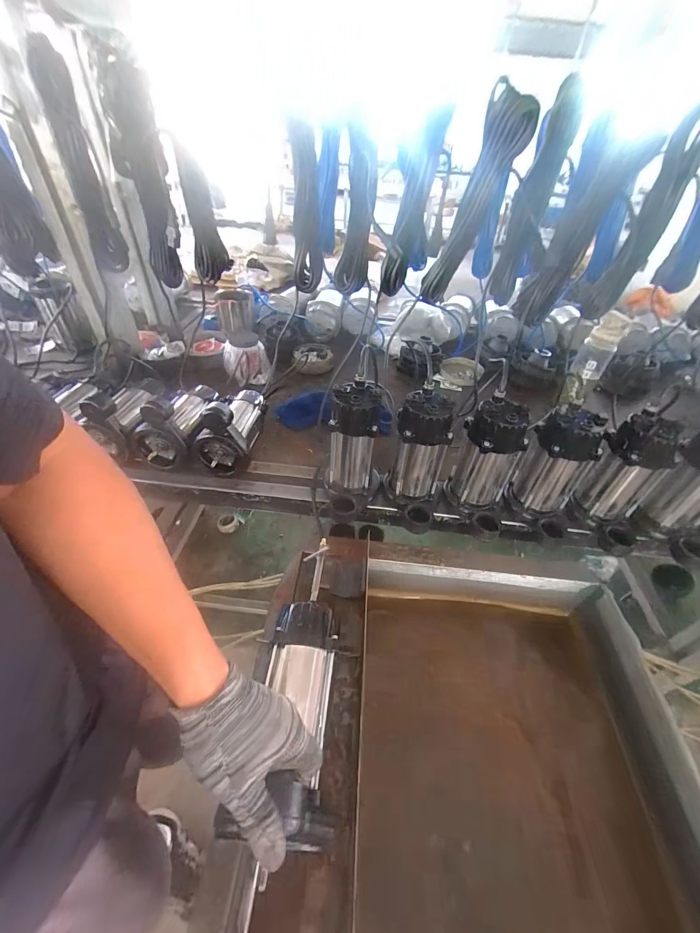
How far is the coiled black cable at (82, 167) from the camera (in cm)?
72.4
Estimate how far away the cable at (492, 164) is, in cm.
72.3
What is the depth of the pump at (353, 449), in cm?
70.2
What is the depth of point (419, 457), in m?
0.65
